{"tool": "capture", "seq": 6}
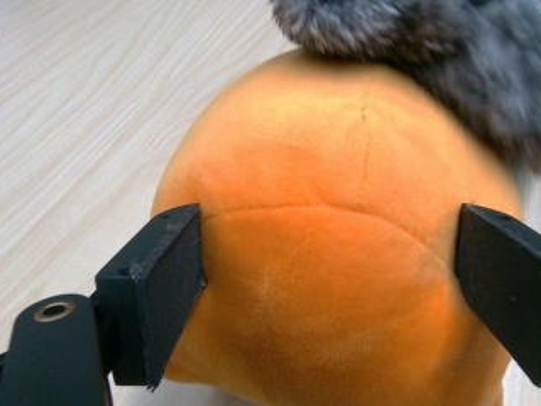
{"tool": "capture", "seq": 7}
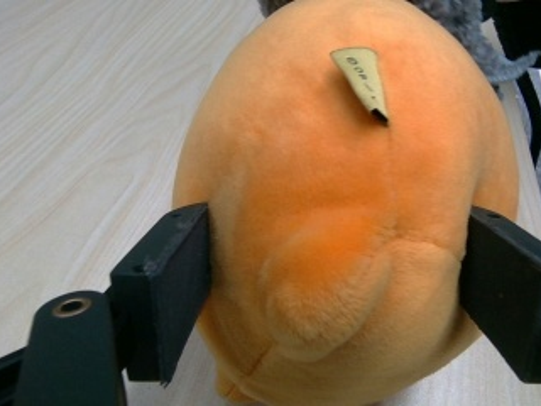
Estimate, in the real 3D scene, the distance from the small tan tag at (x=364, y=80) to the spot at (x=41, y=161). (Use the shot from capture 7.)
About 21.6 cm.
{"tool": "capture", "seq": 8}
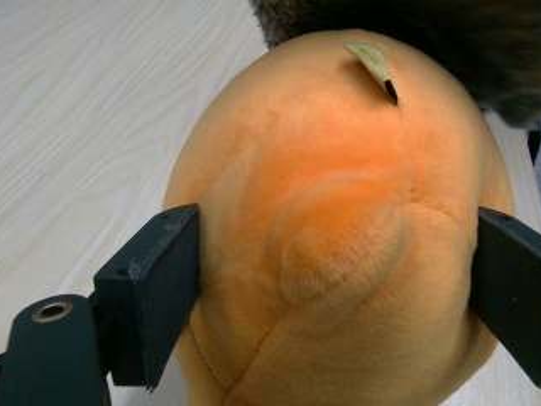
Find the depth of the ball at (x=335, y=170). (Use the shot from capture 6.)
About 8.2 cm.
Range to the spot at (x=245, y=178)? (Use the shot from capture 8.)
About 8.1 cm.
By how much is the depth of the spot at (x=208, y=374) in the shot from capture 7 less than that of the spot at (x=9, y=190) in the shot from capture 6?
8.3 cm.
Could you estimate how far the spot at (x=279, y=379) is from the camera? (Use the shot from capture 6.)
About 9.1 cm.
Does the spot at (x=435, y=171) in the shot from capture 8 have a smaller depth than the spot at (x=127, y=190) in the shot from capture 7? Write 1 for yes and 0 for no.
1
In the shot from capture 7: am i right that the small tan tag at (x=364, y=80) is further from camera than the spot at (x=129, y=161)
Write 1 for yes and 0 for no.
0
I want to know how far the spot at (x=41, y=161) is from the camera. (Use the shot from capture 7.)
About 22.6 cm.
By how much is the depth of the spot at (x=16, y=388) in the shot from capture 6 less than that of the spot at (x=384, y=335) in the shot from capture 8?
2.2 cm.
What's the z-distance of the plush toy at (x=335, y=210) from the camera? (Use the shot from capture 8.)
About 6.9 cm.
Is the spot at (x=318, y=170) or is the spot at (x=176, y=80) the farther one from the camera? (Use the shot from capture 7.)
The spot at (x=176, y=80).
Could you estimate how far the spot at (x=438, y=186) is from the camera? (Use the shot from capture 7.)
About 7.4 cm.
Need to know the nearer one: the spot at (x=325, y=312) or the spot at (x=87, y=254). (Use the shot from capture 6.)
The spot at (x=325, y=312).
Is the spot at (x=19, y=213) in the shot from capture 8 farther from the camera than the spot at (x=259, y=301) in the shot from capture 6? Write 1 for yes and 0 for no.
1
